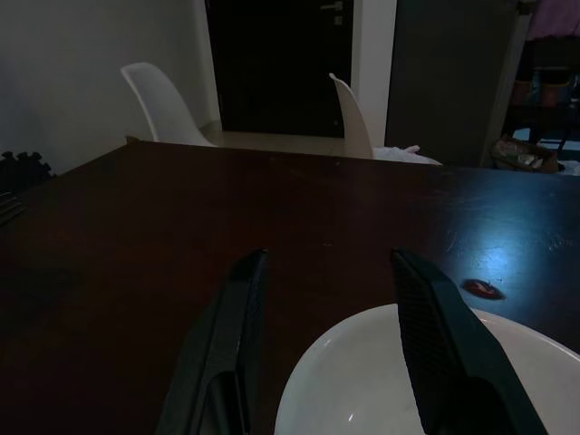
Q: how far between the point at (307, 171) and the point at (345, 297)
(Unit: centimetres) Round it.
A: 25 cm
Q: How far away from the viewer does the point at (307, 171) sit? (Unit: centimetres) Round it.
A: 48 cm
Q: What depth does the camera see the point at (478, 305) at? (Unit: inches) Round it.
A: 10 in
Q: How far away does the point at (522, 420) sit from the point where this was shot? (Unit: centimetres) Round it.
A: 6 cm
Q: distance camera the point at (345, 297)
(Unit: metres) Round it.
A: 0.27 m
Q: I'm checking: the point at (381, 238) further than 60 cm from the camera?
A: No
